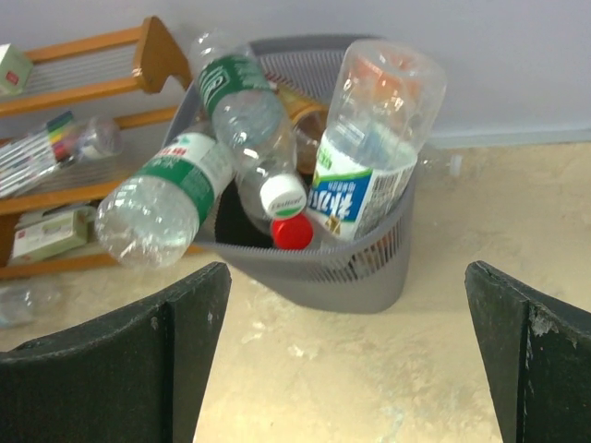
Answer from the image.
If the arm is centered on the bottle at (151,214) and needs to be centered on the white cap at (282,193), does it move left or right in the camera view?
Right.
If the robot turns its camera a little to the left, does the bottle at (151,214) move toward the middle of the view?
Yes.
